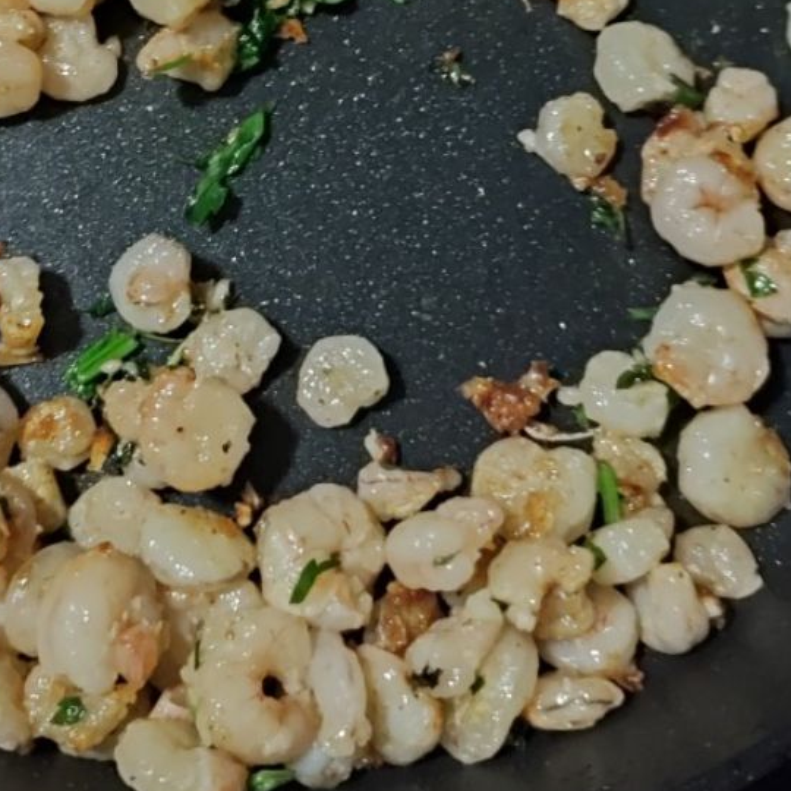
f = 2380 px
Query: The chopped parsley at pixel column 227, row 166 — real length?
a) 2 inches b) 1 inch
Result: b
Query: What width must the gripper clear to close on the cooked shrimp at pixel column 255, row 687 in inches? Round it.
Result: 1 inch
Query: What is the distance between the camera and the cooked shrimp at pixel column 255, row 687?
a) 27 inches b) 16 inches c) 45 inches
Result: b
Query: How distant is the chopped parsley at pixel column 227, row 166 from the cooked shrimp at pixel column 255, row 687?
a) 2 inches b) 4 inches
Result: b
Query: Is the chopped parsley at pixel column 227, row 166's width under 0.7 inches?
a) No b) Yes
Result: b
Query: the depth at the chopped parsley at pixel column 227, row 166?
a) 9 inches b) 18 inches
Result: b
